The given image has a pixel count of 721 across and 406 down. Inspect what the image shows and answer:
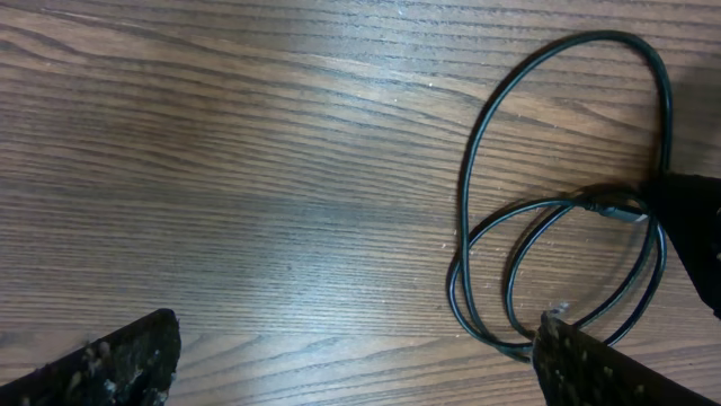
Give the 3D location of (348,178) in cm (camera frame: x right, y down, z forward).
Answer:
(-0.7, -1.3, 19.7)

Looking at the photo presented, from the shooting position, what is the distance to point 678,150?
0.739 ft

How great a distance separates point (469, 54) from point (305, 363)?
20.8 cm

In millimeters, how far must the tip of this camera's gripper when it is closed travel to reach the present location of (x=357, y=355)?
162

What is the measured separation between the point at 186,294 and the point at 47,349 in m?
0.08

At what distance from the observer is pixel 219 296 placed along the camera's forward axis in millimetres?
210

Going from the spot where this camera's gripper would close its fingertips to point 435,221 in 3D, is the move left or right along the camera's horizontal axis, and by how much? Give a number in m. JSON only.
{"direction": "right", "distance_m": 0.044}

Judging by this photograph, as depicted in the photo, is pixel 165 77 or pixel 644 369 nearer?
pixel 644 369

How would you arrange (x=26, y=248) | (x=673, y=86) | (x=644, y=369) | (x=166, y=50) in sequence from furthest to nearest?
(x=673, y=86) → (x=26, y=248) → (x=166, y=50) → (x=644, y=369)

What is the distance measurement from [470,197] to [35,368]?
0.878ft

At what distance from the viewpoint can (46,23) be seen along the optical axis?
15.1 centimetres

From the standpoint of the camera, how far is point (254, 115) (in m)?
0.18

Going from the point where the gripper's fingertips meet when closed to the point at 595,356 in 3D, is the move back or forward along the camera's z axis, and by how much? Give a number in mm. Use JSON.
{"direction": "back", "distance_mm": 23}

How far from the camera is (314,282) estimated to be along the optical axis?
0.712 feet

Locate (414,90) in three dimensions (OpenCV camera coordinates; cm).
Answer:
(2.7, -5.7, 18.6)

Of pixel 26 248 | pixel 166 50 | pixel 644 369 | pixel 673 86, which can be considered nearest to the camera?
pixel 644 369

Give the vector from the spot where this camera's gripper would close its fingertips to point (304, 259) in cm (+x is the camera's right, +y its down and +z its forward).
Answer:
(-3.2, -0.1, 11.5)

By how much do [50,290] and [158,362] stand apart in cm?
15.9

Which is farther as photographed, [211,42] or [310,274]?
[310,274]

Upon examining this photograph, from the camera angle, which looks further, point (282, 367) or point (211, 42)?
point (282, 367)

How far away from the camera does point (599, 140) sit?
0.21 meters

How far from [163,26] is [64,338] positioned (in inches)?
7.04

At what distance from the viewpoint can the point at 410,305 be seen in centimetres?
23.4

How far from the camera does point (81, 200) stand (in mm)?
179

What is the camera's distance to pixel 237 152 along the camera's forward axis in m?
0.18

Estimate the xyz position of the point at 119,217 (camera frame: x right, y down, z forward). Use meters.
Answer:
(-0.123, 0.007, 0.185)

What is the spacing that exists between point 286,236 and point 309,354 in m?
0.09
